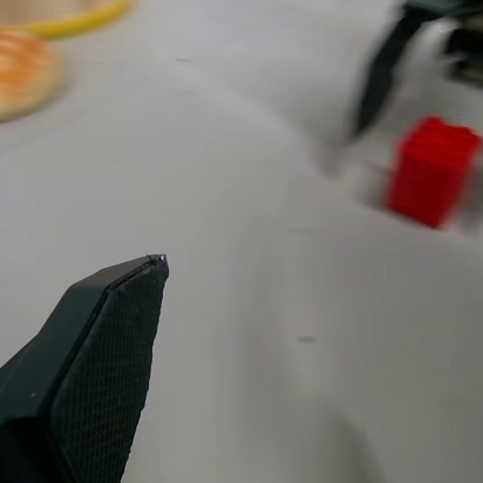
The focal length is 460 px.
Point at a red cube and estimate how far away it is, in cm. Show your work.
Pixel: (437, 154)
Edge pixels: (413, 217), (449, 124)
Size in pixels = √((449 - 413)² + (217 - 124)²) = 100 px
Physical size ≈ 5.0 cm
Depth = focal length × physical size / size in pixels = 460 × 5.0 / 100 = 23.0 cm
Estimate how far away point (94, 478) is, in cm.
6.5
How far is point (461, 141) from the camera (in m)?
0.225
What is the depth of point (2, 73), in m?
0.320
